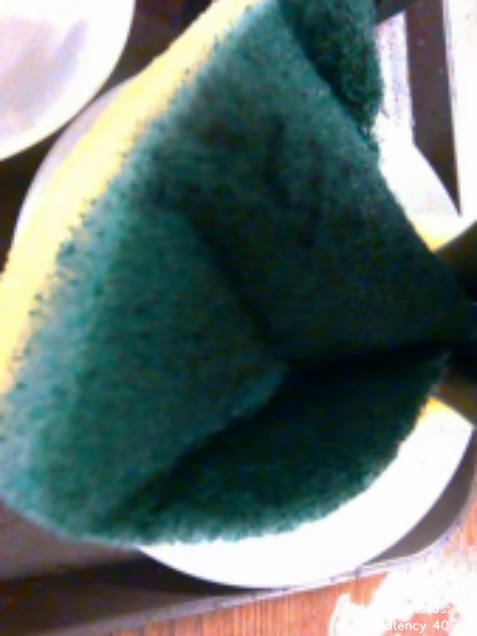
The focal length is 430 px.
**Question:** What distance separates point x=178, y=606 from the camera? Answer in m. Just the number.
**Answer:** 0.146

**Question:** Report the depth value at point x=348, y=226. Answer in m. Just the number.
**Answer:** 0.063

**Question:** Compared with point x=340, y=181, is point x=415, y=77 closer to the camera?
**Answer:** No.

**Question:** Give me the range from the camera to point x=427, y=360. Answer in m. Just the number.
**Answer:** 0.067

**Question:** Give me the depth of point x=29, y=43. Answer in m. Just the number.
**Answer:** 0.152

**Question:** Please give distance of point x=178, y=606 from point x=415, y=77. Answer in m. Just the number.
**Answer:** 0.262

